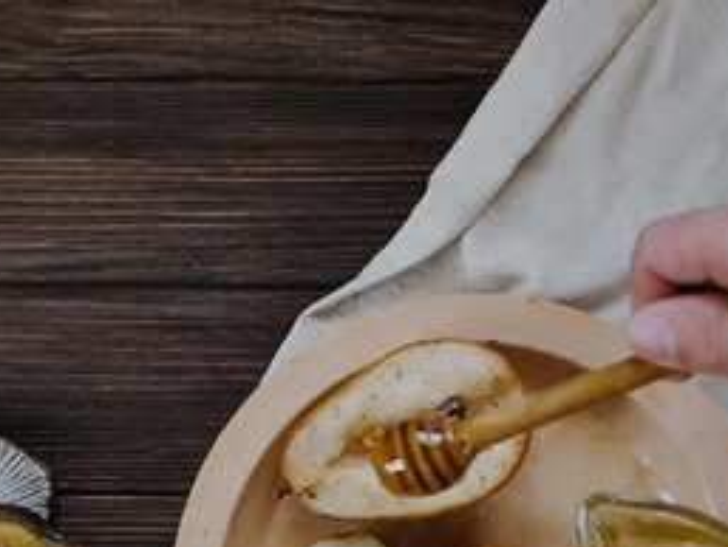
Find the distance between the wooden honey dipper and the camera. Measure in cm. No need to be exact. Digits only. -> 98
